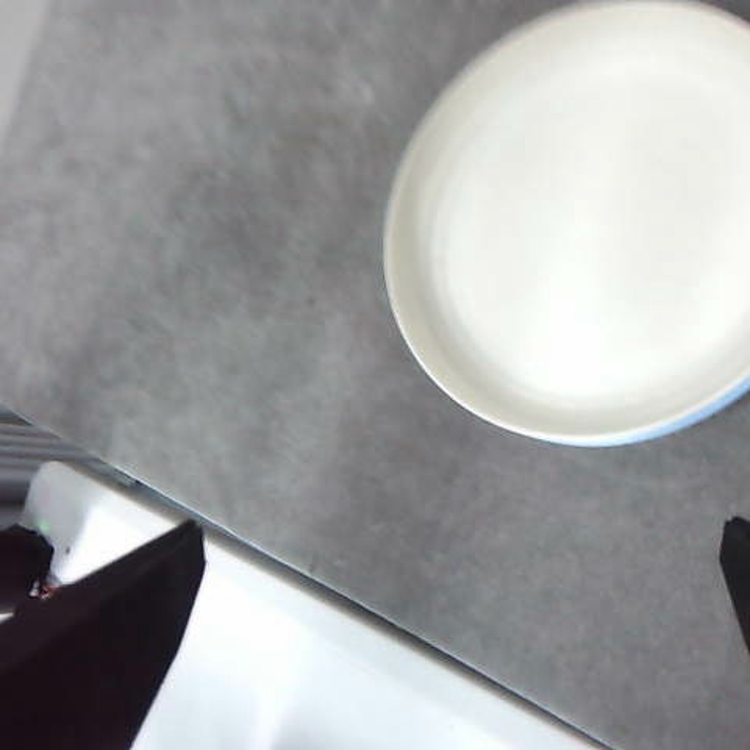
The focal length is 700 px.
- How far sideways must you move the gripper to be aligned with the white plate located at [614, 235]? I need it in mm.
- right by 71mm
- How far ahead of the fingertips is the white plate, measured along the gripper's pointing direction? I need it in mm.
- approx. 228mm
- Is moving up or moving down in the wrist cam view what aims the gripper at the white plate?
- up
